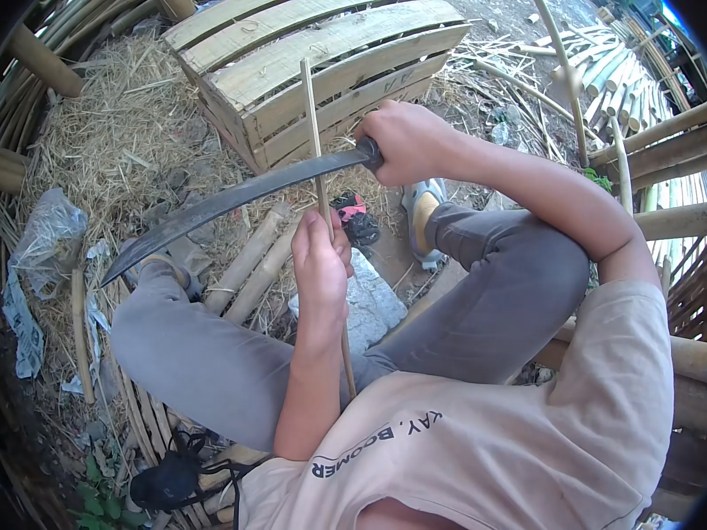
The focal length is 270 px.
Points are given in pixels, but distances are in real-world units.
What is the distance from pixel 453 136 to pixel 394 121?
60 millimetres

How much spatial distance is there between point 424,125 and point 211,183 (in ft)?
2.038

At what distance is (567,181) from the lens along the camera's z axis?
0.198 metres

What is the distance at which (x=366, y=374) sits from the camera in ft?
1.447

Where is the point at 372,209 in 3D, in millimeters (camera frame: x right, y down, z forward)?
(49, -145, 694)

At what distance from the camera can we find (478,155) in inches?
8.78

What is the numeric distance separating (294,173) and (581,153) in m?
1.351

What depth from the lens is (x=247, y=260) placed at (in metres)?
0.602

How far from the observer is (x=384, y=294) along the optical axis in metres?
0.590

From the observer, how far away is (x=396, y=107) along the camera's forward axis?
0.811 ft

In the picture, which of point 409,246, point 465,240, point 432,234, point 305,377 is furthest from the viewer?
point 409,246

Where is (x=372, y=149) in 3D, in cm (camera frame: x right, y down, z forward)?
(1.9, -11.5, 25.3)

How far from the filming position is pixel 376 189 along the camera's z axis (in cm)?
69.6

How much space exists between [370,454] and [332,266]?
0.180 meters

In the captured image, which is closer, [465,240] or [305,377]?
[305,377]

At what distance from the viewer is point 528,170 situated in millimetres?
210

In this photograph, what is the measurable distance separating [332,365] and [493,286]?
0.670ft

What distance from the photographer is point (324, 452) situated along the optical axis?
0.245 metres

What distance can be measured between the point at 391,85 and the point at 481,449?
27.60 inches

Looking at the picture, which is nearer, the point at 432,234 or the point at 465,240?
the point at 465,240

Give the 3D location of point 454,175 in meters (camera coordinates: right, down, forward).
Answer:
(0.099, -0.089, 0.245)

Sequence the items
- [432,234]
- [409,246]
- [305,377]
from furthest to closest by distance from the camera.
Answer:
[409,246] > [432,234] > [305,377]

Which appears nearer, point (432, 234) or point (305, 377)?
point (305, 377)
